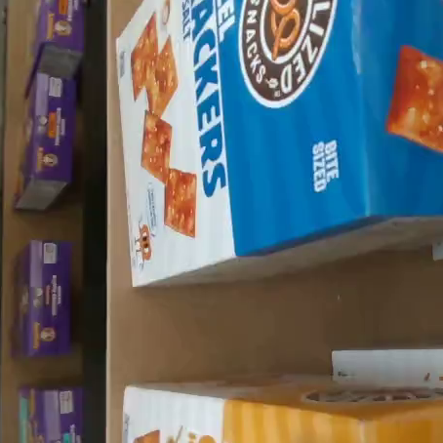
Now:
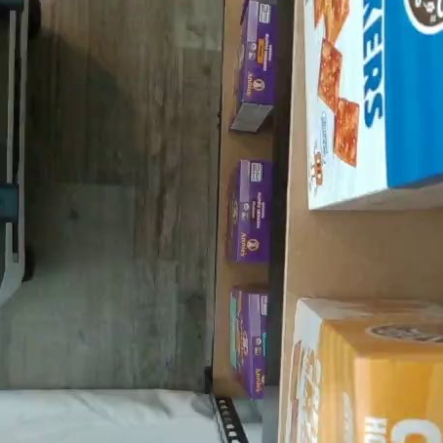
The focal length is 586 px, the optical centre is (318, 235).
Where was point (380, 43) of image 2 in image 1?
[218, 115]
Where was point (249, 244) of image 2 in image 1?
[43, 334]
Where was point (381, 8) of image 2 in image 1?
[216, 82]
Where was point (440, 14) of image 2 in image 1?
[285, 89]
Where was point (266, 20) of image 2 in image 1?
[58, 94]
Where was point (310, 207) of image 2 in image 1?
[135, 284]
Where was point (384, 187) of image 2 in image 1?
[232, 256]
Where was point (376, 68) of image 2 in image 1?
[215, 139]
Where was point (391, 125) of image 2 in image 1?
[237, 194]
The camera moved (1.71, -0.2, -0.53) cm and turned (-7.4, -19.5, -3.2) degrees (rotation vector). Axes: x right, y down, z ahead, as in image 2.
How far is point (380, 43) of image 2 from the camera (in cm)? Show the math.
Match in image 1: (218, 115)
Lens distortion: small
With the camera's turn undone = (218, 115) rotated by (7.4, 19.5, 3.2) degrees = (429, 33)
Parallax in x = 429 − 380 = 49 px
Pixels from centre = 429 − 318 = 111 px
Depth = (focal length × move right − pixels from centre × move ahead) / parallax = (586 × 1.71 − 111 × (-0.53)) / 49 = (1002.06 − (-58.83)) / 49 = 1060.89 / 49 = 21.7 cm
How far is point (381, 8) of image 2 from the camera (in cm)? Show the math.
Match in image 1: (216, 82)
Lens distortion: small
With the camera's turn undone = (216, 82) rotated by (7.4, 19.5, 3.2) degrees = (429, -3)
Parallax in x = 429 − 381 = 48 px
Pixels from centre = 429 − 318 = 111 px
Depth = (focal length × move right − pixels from centre × move ahead) / parallax = (586 × 1.71 − 111 × (-0.53)) / 48 = (1002.06 − (-58.83)) / 48 = 1060.89 / 48 = 22.1 cm
